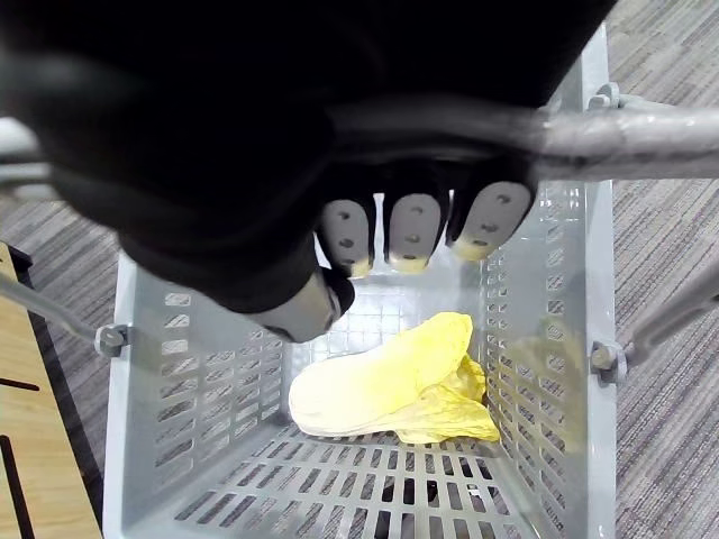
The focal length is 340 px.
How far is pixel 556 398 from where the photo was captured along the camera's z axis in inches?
7.29

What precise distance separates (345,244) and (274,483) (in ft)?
0.786

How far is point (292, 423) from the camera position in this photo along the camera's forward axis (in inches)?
14.19

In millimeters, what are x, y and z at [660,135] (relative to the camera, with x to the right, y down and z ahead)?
(53, -25, 58)

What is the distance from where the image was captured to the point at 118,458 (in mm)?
195

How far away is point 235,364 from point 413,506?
174 mm

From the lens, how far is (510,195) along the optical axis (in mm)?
76

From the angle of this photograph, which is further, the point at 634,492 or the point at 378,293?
the point at 634,492

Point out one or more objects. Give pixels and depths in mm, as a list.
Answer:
- grey plastic basket (147, 372): 209 mm

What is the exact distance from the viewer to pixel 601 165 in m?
0.064

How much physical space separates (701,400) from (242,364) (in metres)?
0.798

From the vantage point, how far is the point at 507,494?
24.3cm

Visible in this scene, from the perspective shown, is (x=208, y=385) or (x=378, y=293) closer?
(x=208, y=385)

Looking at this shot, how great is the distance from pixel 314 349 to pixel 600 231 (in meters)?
0.299

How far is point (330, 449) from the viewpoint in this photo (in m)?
0.302

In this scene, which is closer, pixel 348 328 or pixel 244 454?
pixel 244 454

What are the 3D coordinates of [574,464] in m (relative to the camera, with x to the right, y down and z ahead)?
(0.108, 0.088, 0.163)

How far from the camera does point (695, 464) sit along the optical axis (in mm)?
575
